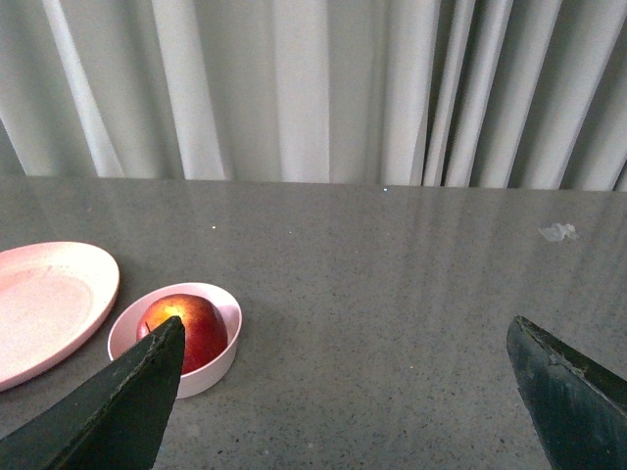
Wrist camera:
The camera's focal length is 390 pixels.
- fingertip plane to the bowl at (x=217, y=365): 0.166 m
- the bowl at (x=217, y=365) offset above or below gripper aim (wrist camera): 0.200 m down
